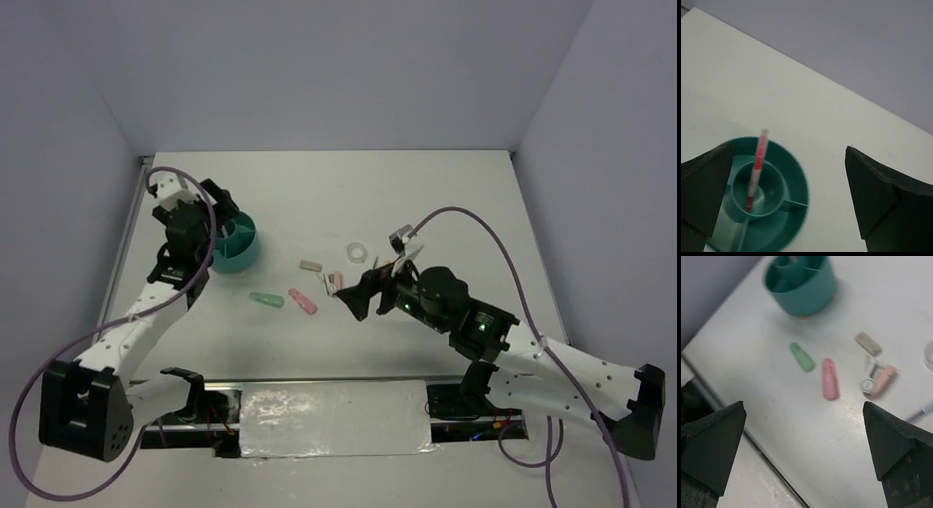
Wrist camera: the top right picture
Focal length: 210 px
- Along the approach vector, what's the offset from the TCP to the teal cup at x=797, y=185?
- Approximately 4.3 cm.
